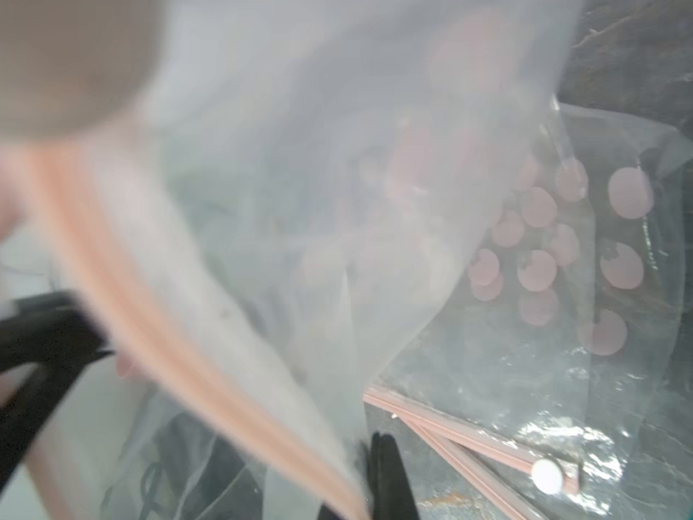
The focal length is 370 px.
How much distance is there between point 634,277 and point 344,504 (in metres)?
0.20

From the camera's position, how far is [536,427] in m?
0.21

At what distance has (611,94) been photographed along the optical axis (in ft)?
0.77

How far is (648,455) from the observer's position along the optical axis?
0.18 meters

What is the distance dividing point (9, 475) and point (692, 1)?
38.7 cm

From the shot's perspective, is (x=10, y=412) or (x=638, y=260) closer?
(x=10, y=412)

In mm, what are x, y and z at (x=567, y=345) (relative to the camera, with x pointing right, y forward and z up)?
(131, 212, -47)

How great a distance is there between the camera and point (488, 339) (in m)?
0.25

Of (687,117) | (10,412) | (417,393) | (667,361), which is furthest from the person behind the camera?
(417,393)

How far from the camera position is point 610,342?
0.647 ft

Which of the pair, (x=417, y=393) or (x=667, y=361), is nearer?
(x=667, y=361)

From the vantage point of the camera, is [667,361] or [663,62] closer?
[667,361]

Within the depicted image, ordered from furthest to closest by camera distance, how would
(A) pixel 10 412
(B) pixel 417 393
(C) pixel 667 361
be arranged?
(B) pixel 417 393, (C) pixel 667 361, (A) pixel 10 412

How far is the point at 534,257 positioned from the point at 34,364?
247 millimetres

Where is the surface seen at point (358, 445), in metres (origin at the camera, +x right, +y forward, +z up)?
(0.003, 0.090, -0.041)

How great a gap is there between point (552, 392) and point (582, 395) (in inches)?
0.62

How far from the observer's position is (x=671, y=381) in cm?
17.7

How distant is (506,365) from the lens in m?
0.23

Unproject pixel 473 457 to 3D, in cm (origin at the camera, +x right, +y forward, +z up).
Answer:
(8.1, 23.4, -11.6)

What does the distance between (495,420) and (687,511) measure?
9.3 centimetres

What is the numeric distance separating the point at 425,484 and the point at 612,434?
12.1 cm

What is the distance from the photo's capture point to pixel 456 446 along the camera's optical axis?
0.24 m

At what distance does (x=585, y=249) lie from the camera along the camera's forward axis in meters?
0.21
